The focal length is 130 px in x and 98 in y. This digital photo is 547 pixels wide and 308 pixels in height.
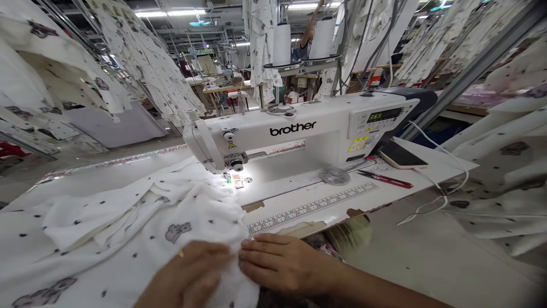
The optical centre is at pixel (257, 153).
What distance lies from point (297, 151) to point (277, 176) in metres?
0.15

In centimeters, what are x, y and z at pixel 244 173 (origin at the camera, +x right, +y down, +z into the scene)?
(-3.8, 7.7, 39.3)

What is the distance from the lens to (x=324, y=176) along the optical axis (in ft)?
1.13

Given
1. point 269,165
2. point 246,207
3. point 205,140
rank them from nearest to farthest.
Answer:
point 205,140 → point 246,207 → point 269,165

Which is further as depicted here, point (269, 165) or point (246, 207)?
point (269, 165)

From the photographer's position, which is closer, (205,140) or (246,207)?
(205,140)

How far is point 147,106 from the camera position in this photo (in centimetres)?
223.1

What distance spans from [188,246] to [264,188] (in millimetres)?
198

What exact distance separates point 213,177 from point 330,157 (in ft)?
1.06

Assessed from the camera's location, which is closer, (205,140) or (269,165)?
(205,140)

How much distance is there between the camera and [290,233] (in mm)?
246

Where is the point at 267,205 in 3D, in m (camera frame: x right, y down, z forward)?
(0.022, 0.154, 0.298)

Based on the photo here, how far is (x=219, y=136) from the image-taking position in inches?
8.48

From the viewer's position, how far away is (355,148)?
1.116ft

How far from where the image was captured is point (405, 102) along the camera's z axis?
0.871ft

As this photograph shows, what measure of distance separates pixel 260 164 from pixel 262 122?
0.744 feet

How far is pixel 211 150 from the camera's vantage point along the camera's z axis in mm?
182

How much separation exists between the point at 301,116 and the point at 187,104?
182.2cm

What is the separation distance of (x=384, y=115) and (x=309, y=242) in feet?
1.47

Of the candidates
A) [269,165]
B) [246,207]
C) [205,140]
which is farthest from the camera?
[269,165]

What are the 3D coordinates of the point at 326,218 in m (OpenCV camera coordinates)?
(0.136, 0.169, 0.261)

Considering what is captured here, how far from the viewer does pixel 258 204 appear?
303 mm

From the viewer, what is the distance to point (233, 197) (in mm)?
309
